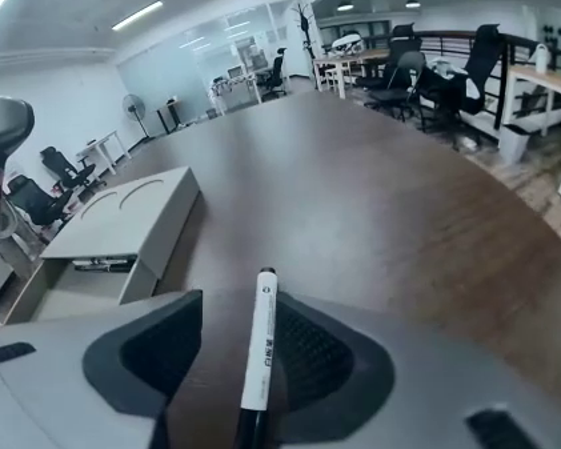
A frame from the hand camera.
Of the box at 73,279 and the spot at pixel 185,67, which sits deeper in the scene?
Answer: The spot at pixel 185,67.
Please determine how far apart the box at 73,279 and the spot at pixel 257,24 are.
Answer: About 538.4 cm.
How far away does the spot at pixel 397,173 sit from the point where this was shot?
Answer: About 26.0 cm.
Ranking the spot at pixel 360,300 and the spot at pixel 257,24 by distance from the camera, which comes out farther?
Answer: The spot at pixel 257,24.
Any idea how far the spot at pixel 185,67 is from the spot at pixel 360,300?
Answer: About 544.0 cm.
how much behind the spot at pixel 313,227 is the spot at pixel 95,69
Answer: About 222.6 cm.
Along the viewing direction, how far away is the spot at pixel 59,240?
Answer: About 20.6 cm.
